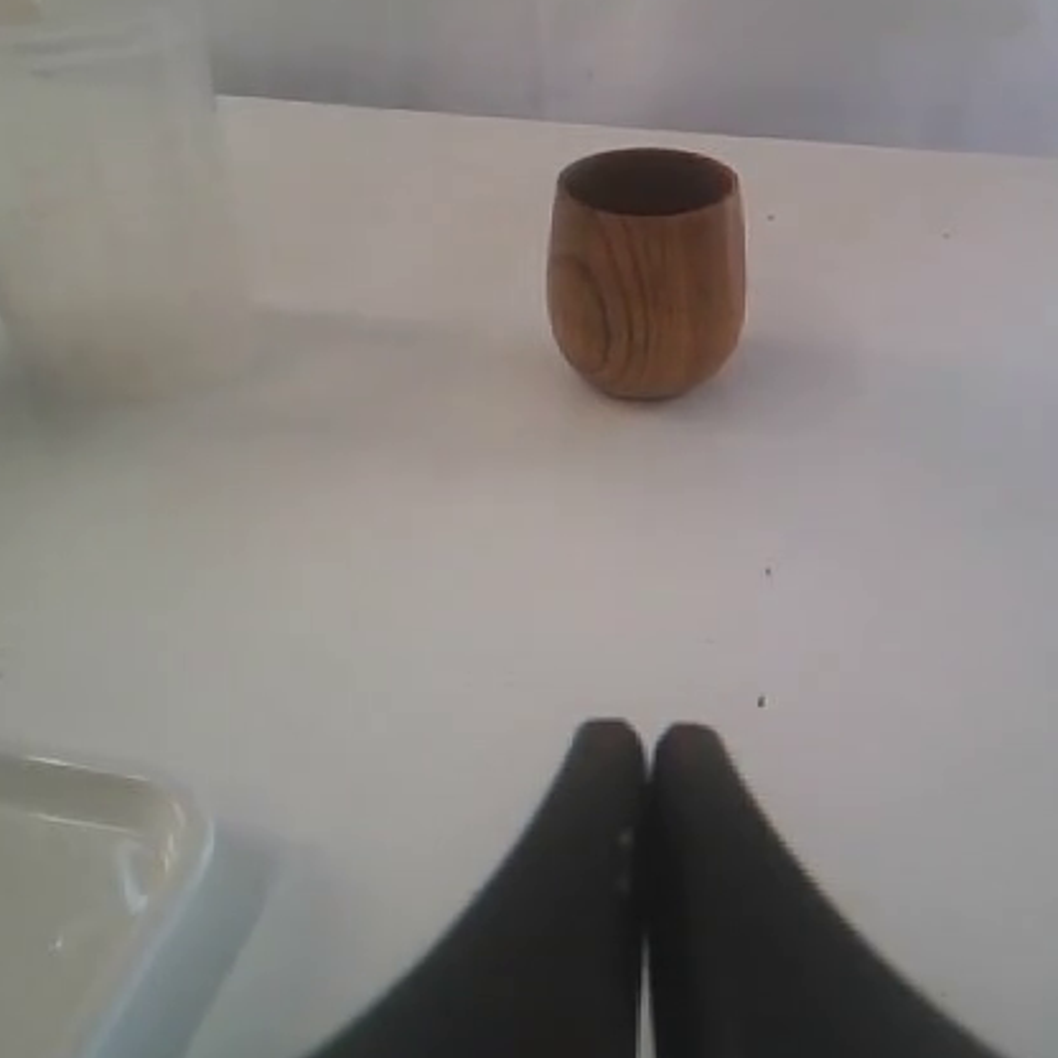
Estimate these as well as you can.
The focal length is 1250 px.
Can u tell how long the wooden cup seen at 647,268 is
A rough figure will do.
about 4 in

I need the width of the wooden cup seen at 647,268. A rough figure will do.
about 3 in

Estimate the camera's range to the frosted translucent cup seen at 80,189. A rough figure will do.
about 18 in

what is distance of the wooden cup seen at 647,268 to the camera
A rough figure will do.
about 18 in

